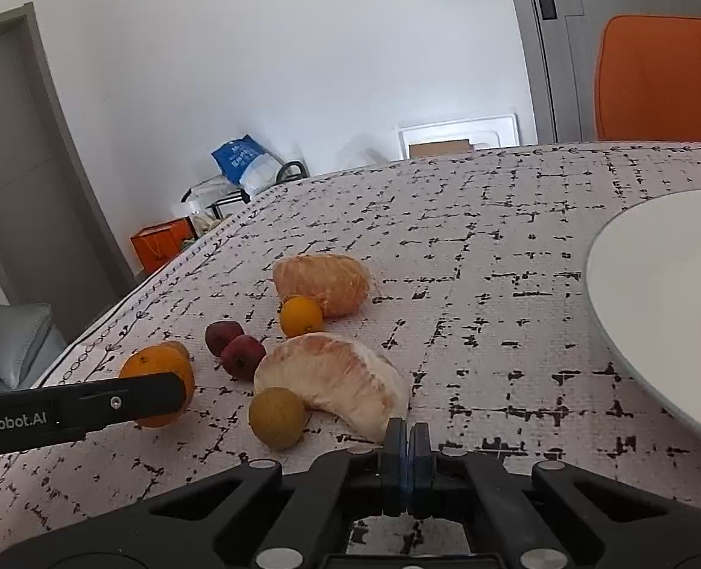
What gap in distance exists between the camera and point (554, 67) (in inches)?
53.09

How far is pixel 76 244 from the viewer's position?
233.2cm

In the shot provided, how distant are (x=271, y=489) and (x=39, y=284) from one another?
2.698m

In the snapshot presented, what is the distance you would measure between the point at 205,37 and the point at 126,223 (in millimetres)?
1278

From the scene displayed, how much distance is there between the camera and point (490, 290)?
0.242 meters

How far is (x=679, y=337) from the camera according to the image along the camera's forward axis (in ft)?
0.507

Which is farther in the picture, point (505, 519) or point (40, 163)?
point (40, 163)

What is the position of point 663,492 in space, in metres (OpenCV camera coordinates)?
(0.100, 0.067, 0.109)

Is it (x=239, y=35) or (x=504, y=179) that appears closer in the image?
(x=504, y=179)

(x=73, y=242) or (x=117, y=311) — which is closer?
(x=117, y=311)

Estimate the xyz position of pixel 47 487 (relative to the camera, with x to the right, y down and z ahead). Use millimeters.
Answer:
(-185, 112, 203)

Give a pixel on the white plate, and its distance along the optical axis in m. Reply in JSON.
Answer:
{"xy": [641, 287], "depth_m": 0.172}

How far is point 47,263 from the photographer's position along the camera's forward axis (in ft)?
7.096

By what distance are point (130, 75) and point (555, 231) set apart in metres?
2.512

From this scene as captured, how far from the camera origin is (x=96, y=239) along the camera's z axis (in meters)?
2.428

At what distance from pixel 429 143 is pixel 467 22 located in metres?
0.508

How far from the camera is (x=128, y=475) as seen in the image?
0.653 feet

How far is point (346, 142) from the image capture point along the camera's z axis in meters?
1.861
